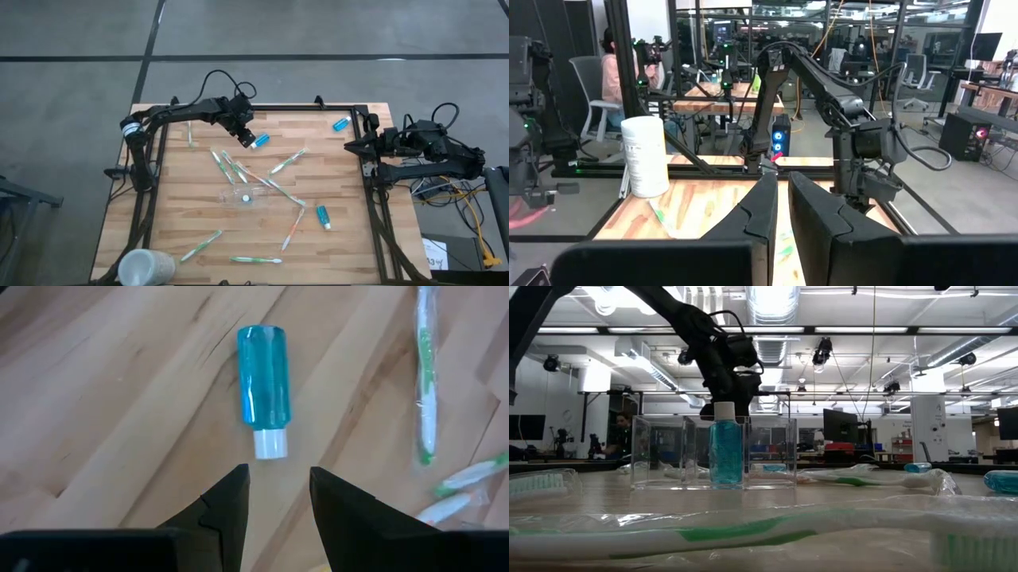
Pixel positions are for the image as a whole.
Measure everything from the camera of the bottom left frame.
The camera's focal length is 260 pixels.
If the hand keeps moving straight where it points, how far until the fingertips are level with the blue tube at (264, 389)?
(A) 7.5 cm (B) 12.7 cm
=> (A) 7.5 cm
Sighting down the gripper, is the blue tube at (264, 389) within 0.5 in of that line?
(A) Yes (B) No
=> (B) No
